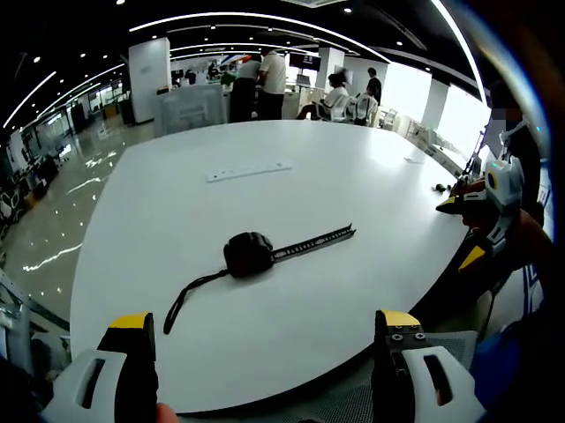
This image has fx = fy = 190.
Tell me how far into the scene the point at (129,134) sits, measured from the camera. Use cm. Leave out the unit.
313.9
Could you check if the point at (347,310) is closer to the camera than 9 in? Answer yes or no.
No.
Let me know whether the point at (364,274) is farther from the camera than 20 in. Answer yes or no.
No.
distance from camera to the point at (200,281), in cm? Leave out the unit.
32.7
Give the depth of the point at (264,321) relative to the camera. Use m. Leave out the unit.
0.291
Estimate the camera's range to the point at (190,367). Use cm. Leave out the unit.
21.8
